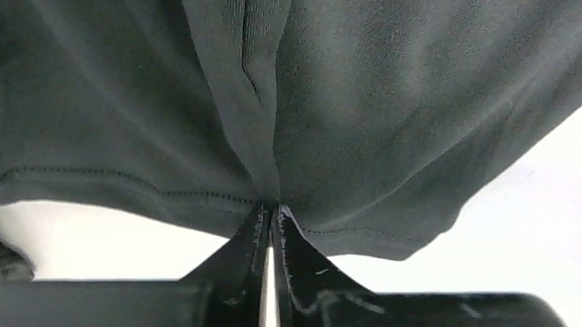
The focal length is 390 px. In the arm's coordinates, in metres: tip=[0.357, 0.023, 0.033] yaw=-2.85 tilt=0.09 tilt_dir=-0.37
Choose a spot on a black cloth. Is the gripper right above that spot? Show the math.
Black cloth: pixel (184, 74)
Going straight down, the gripper lands at: (271, 203)
Offset right in the picture ≈ -0.026 m
Offset up in the picture ≈ 0.057 m
Picture right, in the arm's axes = (cos(yaw), sin(yaw)) = (cos(-2.85), sin(-2.85)) = (-0.958, -0.287)
Picture up, in the arm's axes = (-sin(yaw), cos(yaw)) = (0.287, -0.958)
Move = offset right · picture right + offset up · picture up = -0.026 · (-0.958, -0.287) + 0.057 · (0.287, -0.958) = (0.041, -0.047) m
New position = tip + move = (0.357, 0.023) + (0.041, -0.047) = (0.398, -0.024) m
Distance to move = √(0.041² + (-0.047)²) = 0.062 m
Lined up (within 0.02 m)? 0.062 ≥ 0.02, so no
